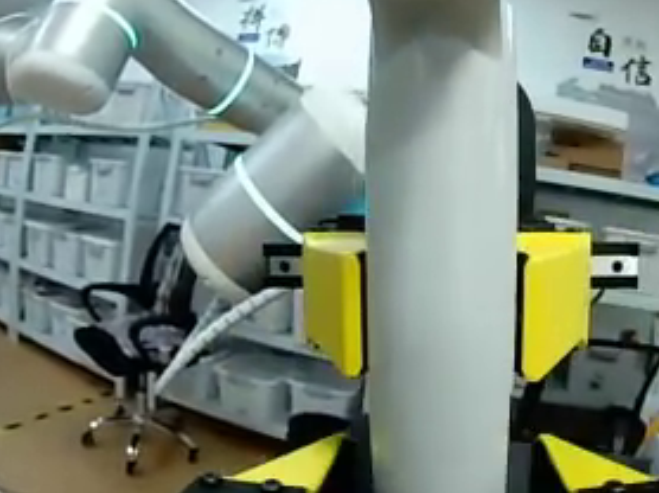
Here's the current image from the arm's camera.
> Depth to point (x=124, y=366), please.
approx. 171.5 cm
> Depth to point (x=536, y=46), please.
approx. 222.9 cm
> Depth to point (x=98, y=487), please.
approx. 157.6 cm
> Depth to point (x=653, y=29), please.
approx. 199.6 cm
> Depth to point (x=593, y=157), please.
approx. 187.5 cm
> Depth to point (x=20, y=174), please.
approx. 294.6 cm
